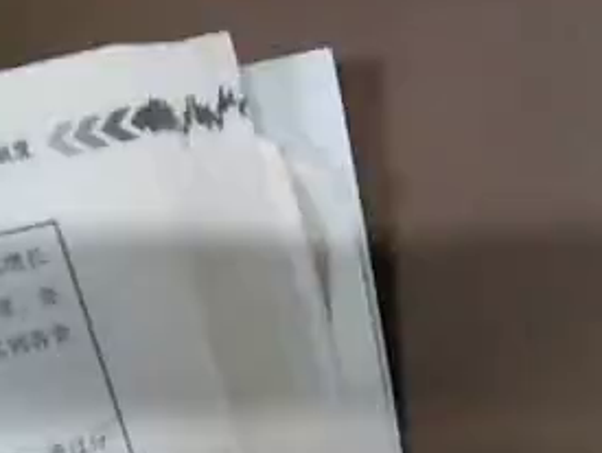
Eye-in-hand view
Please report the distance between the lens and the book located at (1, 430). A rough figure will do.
14 cm

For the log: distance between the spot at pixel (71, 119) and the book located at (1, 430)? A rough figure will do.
5 cm

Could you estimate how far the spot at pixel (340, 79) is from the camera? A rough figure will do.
15 cm

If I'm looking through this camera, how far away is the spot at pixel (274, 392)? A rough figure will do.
14 cm

